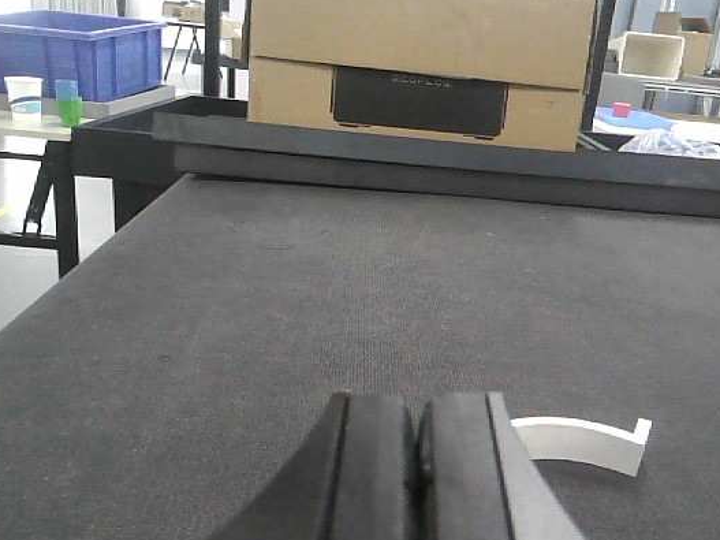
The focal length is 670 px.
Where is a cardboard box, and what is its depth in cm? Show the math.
Location: (420, 66)
Endpoints: (248, 38), (585, 73)
Apparent size = sqrt((585 - 248)^2 + (73 - 38)^2) = 339 px
Real size: about 46.4 cm
Depth = focal length * real size / apparent size = 670 * 46.4 / 339 = 91.7 cm
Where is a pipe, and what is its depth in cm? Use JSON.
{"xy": [585, 436], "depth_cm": 37.8}
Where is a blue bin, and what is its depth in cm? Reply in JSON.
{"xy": [70, 54], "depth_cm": 138.3}
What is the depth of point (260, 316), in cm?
53.0
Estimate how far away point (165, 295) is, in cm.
55.3
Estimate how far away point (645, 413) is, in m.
0.447
